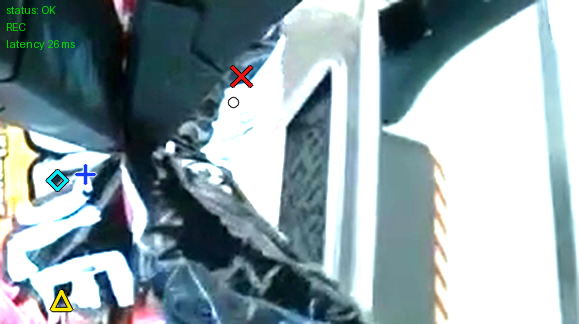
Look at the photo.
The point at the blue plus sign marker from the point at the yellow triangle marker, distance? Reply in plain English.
The estimated distance from the point at the yellow triangle marker to the point at the blue plus sign marker is 22 millimetres.
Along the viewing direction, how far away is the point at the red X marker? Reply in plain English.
Measured from the camera, the point at the red X marker is 115 millimetres away.
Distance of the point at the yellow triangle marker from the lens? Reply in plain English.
Seen from the camera, the point at the yellow triangle marker lies at a depth of 103 millimetres.
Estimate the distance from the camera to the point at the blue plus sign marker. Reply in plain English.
The point at the blue plus sign marker sits 105 millimetres from the camera.
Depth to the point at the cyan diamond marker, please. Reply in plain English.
The point at the cyan diamond marker has a depth from the camera of 107 millimetres.
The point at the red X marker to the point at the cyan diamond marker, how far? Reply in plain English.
The real-world distance between the point at the red X marker and the point at the cyan diamond marker is approximately 37 millimetres.
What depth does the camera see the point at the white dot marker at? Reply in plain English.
Measured from the camera, the point at the white dot marker is 116 millimetres away.
